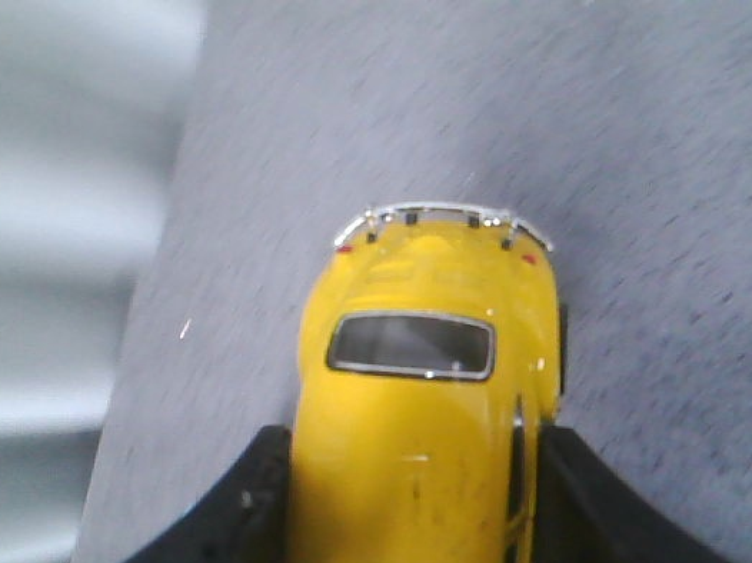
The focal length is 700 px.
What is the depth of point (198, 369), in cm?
39.4
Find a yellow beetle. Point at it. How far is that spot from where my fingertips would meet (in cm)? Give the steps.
Where the fingertips would meet: pixel (411, 514), depth ≈ 11.6 cm
Yellow beetle: pixel (431, 350), depth ≈ 10.1 cm
Forward = object depth - fingertip depth = 10.1 - 11.6 = -1.5 cm
Right of the fingertips ≈ 0.3 cm
Down from the fingertips ≈ -2.8 cm
Total distance = sqrt(forward^2 + right^2 + down^2) = sqrt((-1.5)^2 + 0.3^2 + (-2.8)^2) = 3.2 cm
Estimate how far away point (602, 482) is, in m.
0.092
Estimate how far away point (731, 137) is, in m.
0.282
